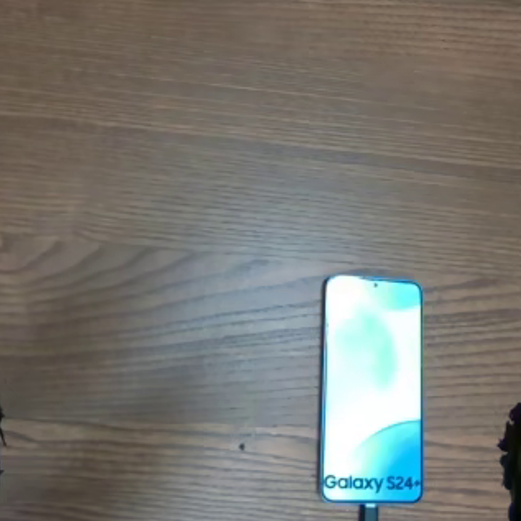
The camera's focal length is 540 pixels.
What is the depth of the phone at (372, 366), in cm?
37.6
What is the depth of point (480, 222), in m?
0.43
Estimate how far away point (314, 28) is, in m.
0.44
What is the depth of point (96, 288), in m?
0.37
